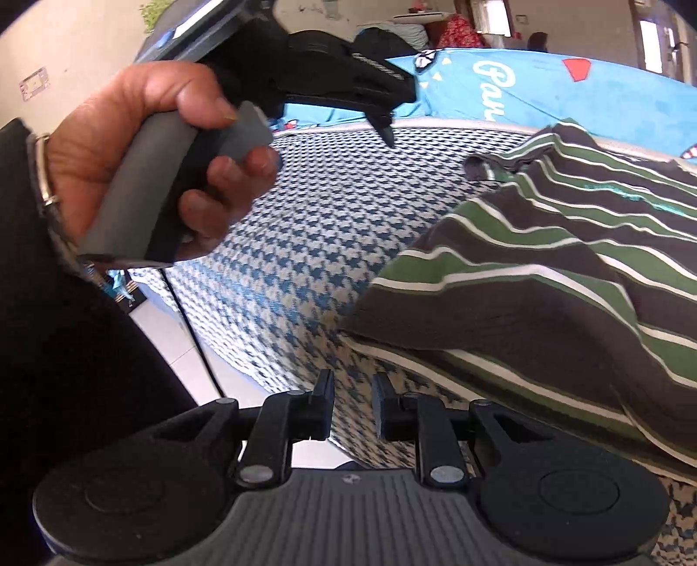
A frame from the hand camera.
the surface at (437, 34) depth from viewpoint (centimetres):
149
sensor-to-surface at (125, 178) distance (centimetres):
9
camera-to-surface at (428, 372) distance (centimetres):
19
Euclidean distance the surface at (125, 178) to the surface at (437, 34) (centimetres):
227
